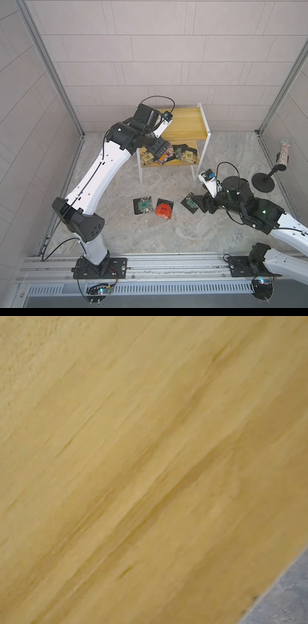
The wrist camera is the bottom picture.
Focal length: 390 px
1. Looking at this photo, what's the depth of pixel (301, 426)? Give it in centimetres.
The camera is 11.5 cm from pixel (301, 426).
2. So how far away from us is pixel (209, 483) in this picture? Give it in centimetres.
The camera is 10.9 cm from pixel (209, 483).
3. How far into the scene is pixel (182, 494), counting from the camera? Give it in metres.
About 0.107 m from the camera.
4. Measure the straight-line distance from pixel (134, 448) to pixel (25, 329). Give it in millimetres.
Close to 55 mm.
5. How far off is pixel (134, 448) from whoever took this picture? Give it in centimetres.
It's 11.3 cm away.
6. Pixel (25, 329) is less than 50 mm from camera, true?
No
